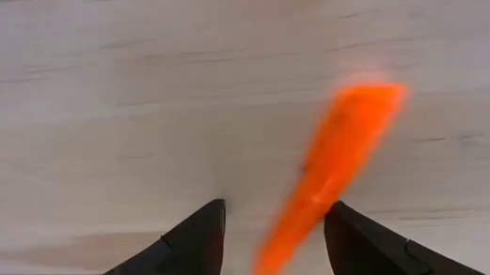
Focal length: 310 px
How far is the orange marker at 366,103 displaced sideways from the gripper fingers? 1.7 centimetres right
